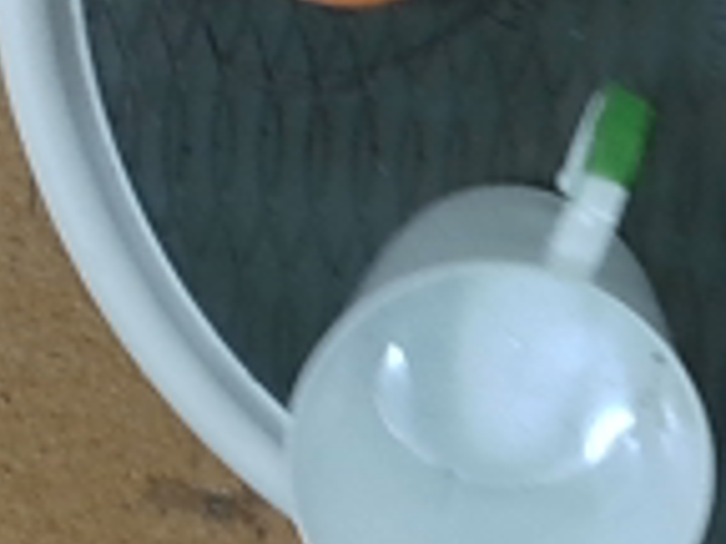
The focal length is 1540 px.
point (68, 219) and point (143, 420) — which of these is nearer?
point (68, 219)

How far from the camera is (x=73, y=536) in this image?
1.877 ft

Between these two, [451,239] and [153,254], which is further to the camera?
[153,254]

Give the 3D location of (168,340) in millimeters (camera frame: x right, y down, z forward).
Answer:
(-42, 15, 342)

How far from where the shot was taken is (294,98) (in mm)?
333

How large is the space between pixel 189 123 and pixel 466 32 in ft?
0.205

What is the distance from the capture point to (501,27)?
32.3 centimetres

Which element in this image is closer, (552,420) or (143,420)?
(552,420)

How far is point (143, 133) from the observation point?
339 millimetres

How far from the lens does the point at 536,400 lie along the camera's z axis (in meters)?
0.329

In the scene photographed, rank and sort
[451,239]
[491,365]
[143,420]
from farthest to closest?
1. [143,420]
2. [491,365]
3. [451,239]

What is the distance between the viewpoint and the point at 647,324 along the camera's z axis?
25.7cm

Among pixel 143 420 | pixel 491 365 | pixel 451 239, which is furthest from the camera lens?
pixel 143 420

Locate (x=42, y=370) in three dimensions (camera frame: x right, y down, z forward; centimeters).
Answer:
(-10.9, 3.4, 55.4)

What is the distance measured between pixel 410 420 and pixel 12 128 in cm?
25.0

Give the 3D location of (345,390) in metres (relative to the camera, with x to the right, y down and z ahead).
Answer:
(-0.003, 0.022, 0.294)

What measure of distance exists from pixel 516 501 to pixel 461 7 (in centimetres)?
10.5

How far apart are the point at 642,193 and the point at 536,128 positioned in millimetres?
27

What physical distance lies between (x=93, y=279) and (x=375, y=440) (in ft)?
0.236

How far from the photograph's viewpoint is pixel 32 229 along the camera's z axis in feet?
1.768

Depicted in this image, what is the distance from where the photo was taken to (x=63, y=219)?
33.6cm

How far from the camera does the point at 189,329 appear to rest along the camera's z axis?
34.5 centimetres

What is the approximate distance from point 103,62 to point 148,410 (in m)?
0.237
